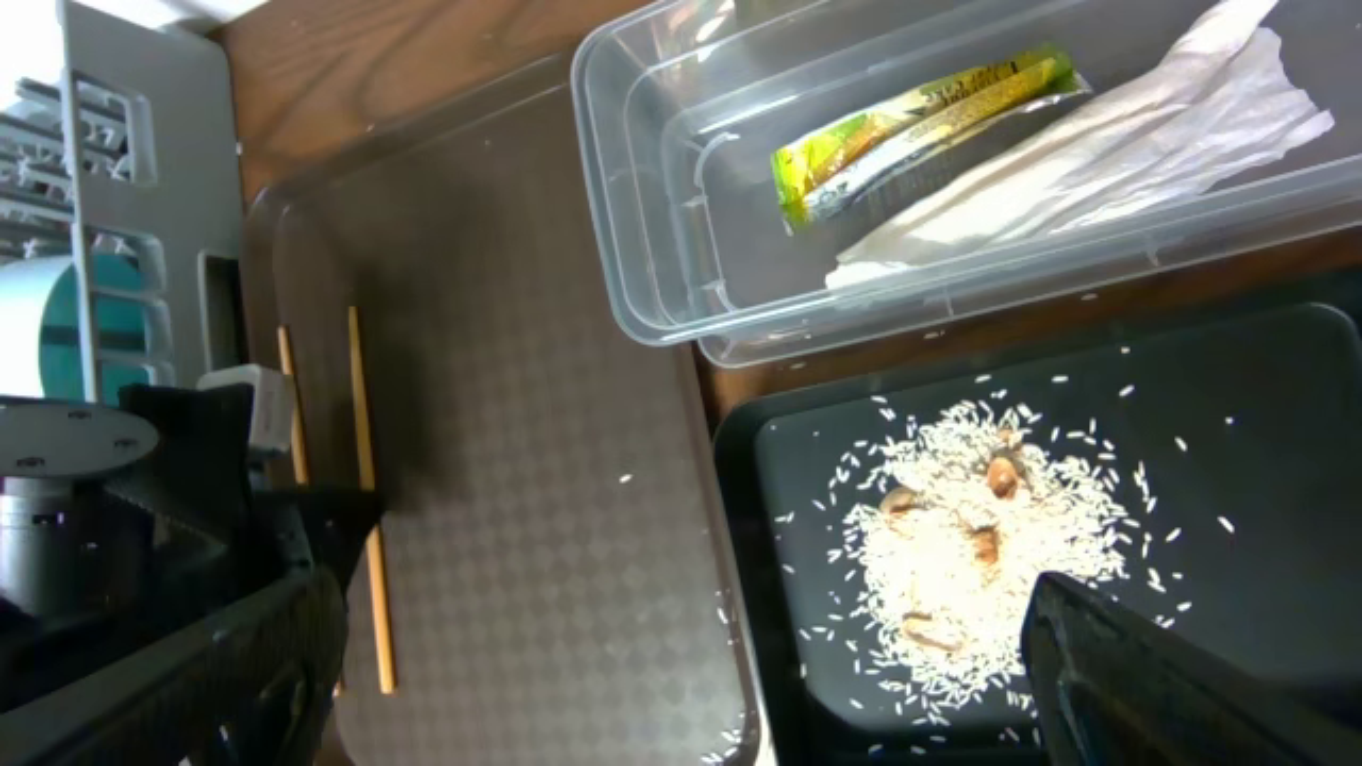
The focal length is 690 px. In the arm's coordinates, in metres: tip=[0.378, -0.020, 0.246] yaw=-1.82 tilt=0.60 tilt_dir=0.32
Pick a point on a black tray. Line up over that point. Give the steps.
Black tray: at (1250, 360)
Where the gripper would land: (856, 486)
Gap right in the picture: about 0.157 m
Gap up in the picture: about 0.057 m
Picture right, in the arm's axes = (cos(yaw), sin(yaw)) = (cos(-1.82), sin(-1.82)) = (-0.247, -0.969)
Picture up, in the arm's axes = (-sin(yaw), cos(yaw)) = (0.969, -0.247)
Move = gap right * picture right + gap up * picture up = 0.157 * (-0.247, -0.969) + 0.057 * (0.969, -0.247) = (0.016, -0.166) m
Goal = tip + move = (0.378, -0.020) + (0.016, -0.166) = (0.394, -0.186) m
Distance to move = sqrt(0.016^2 + (-0.166)^2) = 0.167 m
Lined up already (within 0.02 m)? 0.167 >= 0.02, so no
